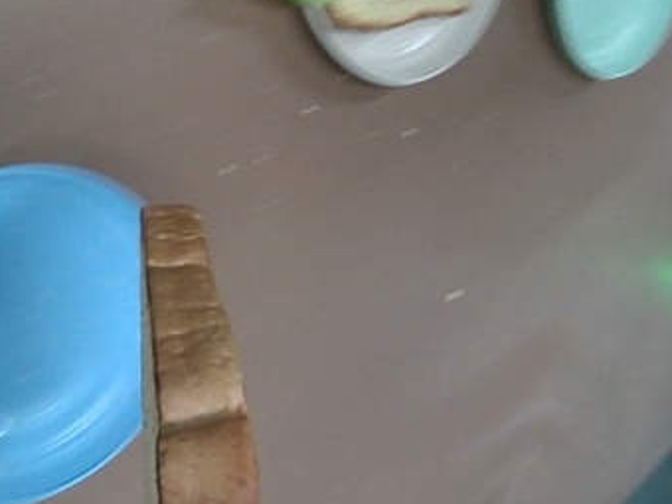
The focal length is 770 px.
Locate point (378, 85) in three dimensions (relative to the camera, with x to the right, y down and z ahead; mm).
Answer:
(29, -120, 568)

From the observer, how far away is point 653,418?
1.044 metres

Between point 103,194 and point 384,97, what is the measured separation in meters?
0.237

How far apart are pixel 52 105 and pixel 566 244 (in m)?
0.545

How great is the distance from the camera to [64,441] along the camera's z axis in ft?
1.489

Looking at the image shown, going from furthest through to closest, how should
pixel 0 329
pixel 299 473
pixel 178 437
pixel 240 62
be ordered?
1. pixel 299 473
2. pixel 240 62
3. pixel 0 329
4. pixel 178 437

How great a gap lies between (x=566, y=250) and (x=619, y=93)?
0.524 feet

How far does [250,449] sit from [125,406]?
35.3cm

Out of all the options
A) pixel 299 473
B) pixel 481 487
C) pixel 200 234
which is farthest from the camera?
pixel 481 487

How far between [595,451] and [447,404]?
0.328 metres

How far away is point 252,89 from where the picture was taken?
49.5 cm

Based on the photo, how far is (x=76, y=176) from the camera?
0.408 metres

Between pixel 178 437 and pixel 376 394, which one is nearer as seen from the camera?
pixel 178 437

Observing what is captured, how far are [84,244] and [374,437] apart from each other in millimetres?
338

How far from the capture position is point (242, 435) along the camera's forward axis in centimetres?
14.4

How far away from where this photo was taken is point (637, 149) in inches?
32.92

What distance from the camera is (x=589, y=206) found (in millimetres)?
803

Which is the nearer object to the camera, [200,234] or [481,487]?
[200,234]

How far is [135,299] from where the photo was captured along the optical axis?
1.530ft

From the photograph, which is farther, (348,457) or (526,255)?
(526,255)

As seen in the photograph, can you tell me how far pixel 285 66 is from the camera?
1.666 ft

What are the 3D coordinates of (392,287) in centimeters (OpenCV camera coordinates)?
(4.4, 2.9, 63.3)

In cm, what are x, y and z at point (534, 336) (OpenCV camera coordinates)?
(19.8, 8.7, 79.6)
